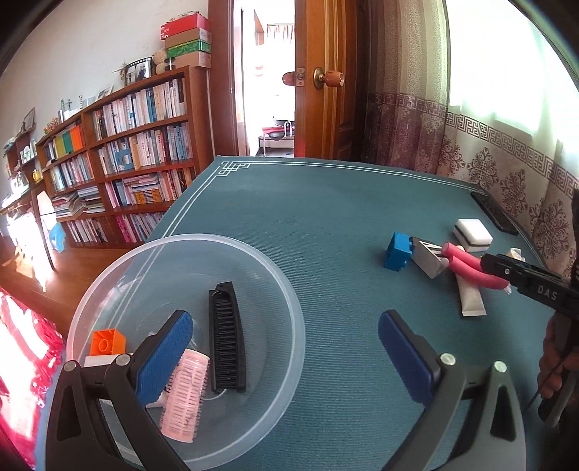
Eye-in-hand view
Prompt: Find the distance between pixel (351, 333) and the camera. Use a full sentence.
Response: Pixel (351, 333) has a depth from the camera of 0.180 m.

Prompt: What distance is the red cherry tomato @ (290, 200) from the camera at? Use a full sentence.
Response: I can't answer that: there isn't a red cherry tomato in the photo.

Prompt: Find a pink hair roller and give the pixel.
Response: (185, 394)

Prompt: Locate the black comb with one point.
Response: (226, 347)

